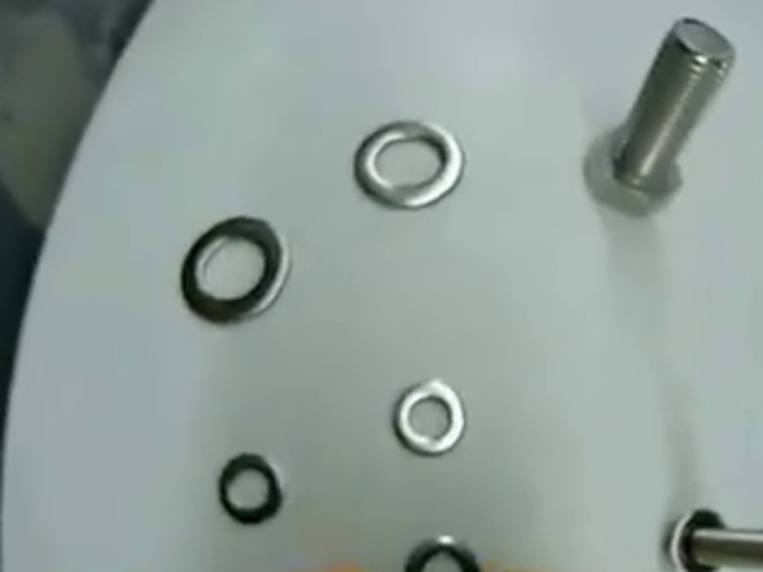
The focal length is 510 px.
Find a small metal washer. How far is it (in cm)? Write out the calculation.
Pixel: (387, 191)
Edge pixels: (356, 165), (462, 165)
Size in pixels = 462 − 356 = 106 px
Physical size ≈ 3.5 cm
Depth = focal length × physical size / size in pixels = 510 × 3.5 / 106 = 16.8 cm
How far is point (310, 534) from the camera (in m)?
0.127
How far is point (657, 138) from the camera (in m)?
0.127
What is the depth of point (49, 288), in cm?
15.3
